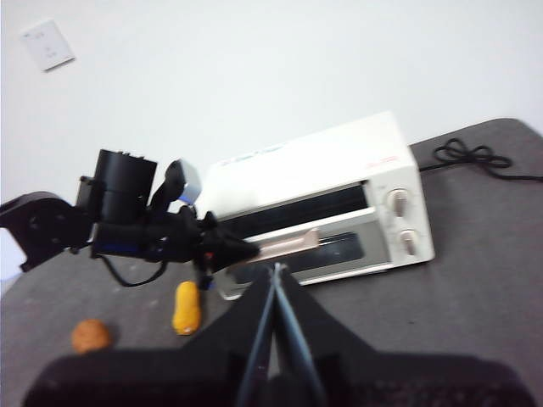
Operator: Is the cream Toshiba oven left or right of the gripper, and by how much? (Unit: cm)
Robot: right: 7.6
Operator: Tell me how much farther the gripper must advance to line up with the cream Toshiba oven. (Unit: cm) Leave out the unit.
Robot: 40.6
